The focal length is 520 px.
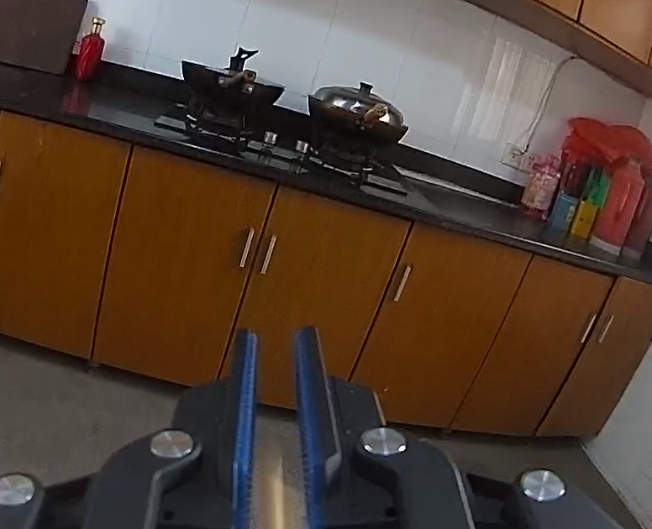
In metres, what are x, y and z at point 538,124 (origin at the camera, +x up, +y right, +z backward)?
(0.543, 0.867, -1.909)

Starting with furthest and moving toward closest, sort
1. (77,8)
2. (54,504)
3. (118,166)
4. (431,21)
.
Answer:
(431,21)
(77,8)
(118,166)
(54,504)

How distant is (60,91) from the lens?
130.1 centimetres

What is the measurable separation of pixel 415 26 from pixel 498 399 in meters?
1.339

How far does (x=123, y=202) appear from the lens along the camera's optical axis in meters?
1.222

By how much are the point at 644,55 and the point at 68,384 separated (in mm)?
2196

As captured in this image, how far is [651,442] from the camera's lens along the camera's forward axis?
1.565 meters

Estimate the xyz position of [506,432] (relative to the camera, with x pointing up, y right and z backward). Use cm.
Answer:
(-61.8, 66.2, -173.7)

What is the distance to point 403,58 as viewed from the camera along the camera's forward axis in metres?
1.743

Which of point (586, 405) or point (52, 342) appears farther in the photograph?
point (586, 405)

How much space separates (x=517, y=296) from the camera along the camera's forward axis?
4.934 ft

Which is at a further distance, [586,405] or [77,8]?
[586,405]

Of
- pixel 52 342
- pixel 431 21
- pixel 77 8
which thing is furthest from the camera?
pixel 431 21

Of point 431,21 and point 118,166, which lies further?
point 431,21

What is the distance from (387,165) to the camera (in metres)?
1.829

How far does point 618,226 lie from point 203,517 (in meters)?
1.979

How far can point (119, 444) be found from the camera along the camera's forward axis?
1.218 m

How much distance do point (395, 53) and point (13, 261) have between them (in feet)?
4.702

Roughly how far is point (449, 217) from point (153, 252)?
0.794 meters

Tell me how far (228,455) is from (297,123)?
161.7 cm

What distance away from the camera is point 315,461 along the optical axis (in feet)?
0.258

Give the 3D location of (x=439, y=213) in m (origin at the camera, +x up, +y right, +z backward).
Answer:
(0.136, 0.314, -1.394)

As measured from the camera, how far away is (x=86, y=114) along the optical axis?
46.07 inches
